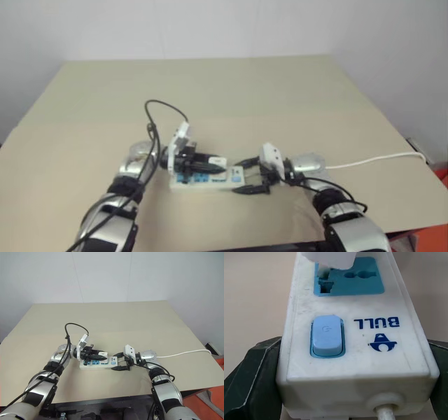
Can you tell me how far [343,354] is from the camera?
0.260ft

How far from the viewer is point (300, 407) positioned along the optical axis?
0.274ft

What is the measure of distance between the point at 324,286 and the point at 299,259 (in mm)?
27

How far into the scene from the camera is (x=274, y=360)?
0.08 meters

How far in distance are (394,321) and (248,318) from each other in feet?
0.29

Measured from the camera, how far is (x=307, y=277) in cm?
10.9

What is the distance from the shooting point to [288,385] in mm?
74

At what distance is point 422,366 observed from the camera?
0.246 feet

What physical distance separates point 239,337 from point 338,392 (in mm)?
75

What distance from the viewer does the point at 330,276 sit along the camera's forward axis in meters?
0.11

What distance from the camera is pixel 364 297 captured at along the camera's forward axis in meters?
0.10

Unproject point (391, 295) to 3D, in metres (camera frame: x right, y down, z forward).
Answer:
(0.024, -0.017, 0.097)

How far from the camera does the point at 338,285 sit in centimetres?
10.1

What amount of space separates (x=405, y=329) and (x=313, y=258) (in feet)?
0.15

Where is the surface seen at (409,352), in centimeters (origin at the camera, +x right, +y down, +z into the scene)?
(2.5, 0.5, 8.0)

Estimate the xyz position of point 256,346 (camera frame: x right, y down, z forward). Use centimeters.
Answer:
(-2.8, 0.4, 7.9)

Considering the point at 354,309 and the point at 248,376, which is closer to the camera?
the point at 248,376
